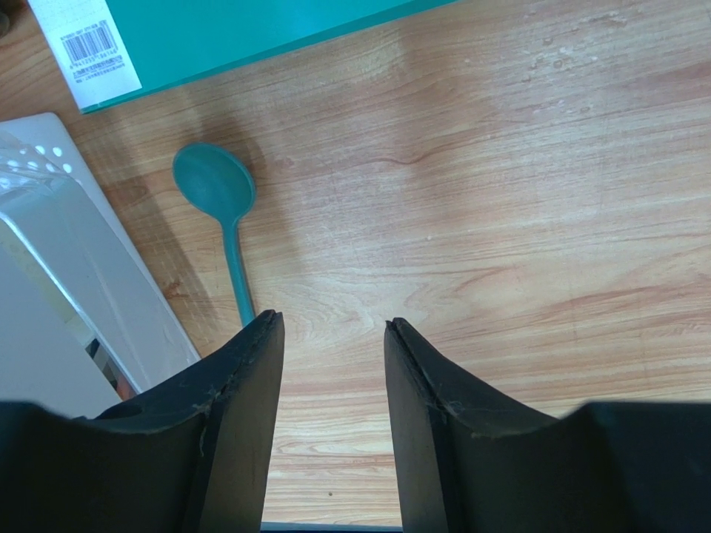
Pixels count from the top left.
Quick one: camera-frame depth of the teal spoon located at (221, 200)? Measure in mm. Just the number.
239
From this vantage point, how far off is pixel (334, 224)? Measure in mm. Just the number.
242
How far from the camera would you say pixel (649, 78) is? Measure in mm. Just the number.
187
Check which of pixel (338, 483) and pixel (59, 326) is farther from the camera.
pixel (338, 483)
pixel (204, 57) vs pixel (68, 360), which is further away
pixel (204, 57)
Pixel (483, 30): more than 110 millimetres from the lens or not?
Yes.
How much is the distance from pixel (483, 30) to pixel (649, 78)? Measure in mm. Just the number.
66
